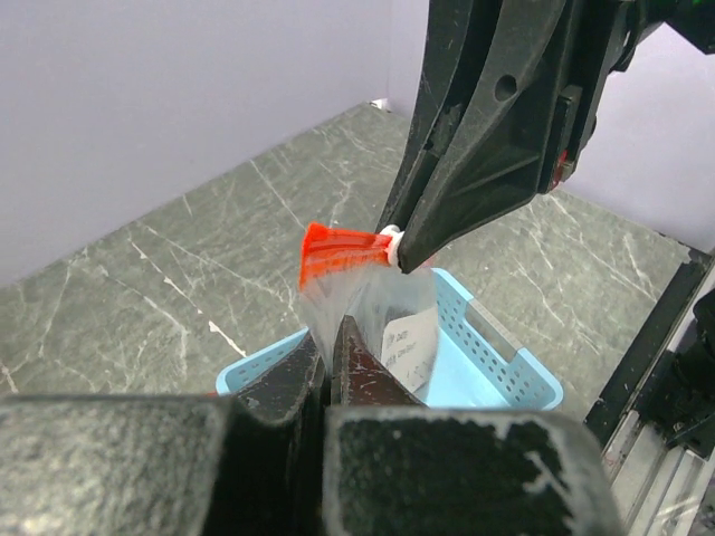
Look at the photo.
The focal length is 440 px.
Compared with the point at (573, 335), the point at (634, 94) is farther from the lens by 0.090 metres.
